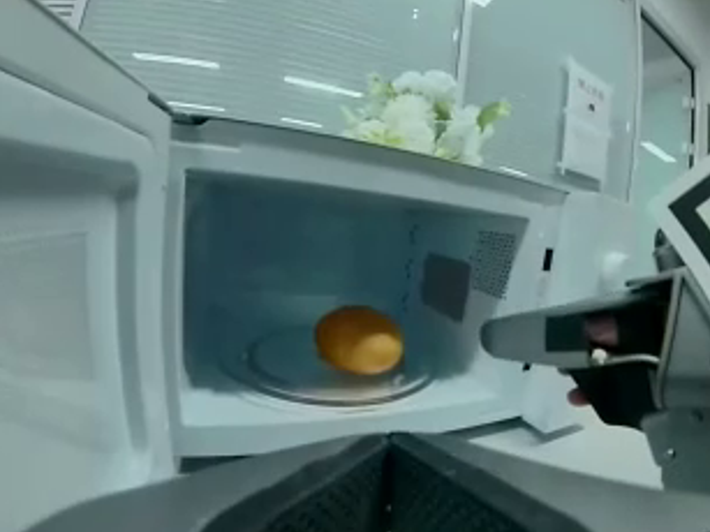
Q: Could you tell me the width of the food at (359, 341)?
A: About 8.1 cm
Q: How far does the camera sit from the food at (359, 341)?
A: About 30.8 cm
